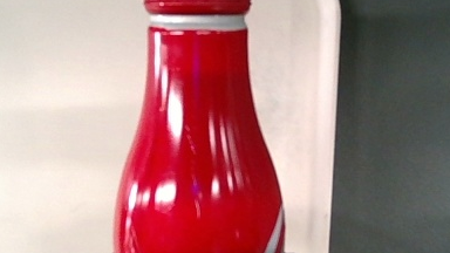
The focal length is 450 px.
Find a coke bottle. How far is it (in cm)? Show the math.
Pixel: (198, 228)
Endpoints: (124, 171), (273, 171)
Size in the image = 273 - 124 = 149 px
True size: about 4.0 cm
Distance from the camera = focal length * true size / size in the image = 450 * 4.0 / 149 = 12.1 cm
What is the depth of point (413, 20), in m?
0.219
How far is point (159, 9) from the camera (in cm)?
11.0
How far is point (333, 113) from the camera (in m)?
0.229
